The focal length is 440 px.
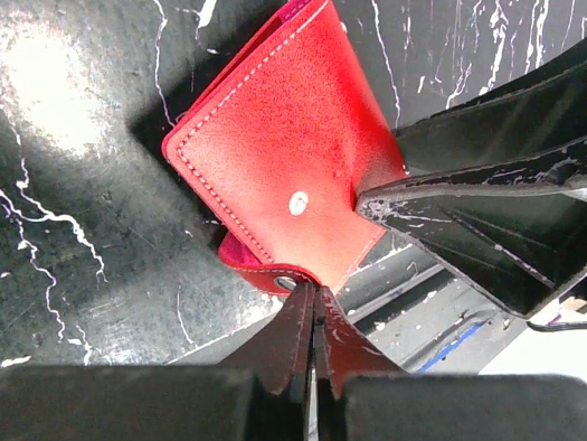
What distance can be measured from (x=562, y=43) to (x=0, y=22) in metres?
0.333

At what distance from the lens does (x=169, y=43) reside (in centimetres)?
13.5

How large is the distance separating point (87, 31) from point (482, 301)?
0.322 metres

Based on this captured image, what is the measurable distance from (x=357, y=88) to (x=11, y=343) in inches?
5.57

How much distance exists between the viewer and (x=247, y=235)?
151 mm

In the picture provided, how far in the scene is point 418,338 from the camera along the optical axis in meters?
0.291

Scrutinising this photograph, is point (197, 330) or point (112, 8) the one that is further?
point (197, 330)

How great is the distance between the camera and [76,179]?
130 mm

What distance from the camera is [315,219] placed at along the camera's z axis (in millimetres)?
172

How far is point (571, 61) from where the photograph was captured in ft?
0.506

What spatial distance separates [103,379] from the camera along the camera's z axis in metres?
0.034

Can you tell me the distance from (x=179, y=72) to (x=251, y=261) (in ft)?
0.225

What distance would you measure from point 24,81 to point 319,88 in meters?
0.086

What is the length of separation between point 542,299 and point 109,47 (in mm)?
165

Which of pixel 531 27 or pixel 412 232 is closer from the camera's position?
pixel 412 232

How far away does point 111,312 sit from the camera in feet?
0.486

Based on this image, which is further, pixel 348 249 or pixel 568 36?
pixel 568 36

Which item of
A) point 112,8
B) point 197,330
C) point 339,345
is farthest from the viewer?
point 197,330

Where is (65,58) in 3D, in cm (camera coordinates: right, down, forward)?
(-6.1, -4.3, 12.0)

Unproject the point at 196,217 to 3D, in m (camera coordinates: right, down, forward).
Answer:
(-0.035, -0.001, 0.158)

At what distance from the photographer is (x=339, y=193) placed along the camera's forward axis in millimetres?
176

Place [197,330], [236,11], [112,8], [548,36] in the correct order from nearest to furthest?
[112,8] → [236,11] → [197,330] → [548,36]

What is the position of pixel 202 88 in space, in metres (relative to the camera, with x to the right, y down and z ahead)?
(-0.029, -0.043, 0.146)
